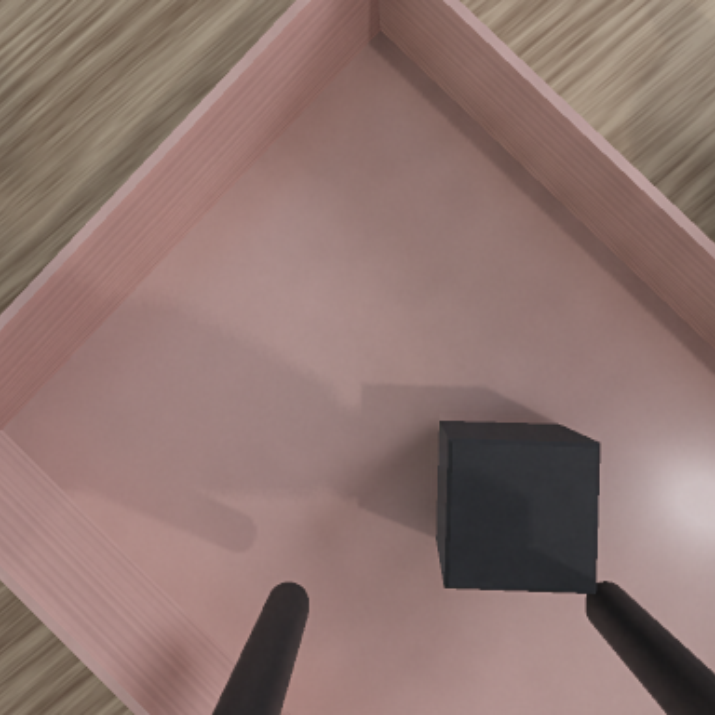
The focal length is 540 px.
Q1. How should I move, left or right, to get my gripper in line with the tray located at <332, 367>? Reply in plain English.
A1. From the hand's current position, the tray located at <332, 367> is to the left.

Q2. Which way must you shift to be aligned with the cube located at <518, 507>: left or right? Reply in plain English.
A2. To center on the cube located at <518, 507>, the arm must translate right.

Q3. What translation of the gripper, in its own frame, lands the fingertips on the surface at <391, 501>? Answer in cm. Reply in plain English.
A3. To touch the surface at <391, 501>, the robot must shift its gripper 1.5 centimeters left, 2.1 centimeters up and 3.3 centimeters forward.

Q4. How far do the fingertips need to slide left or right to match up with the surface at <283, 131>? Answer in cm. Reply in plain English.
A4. The off-center distance of the surface at <283, 131> from the gripper centerline is 5.3 centimeters left.

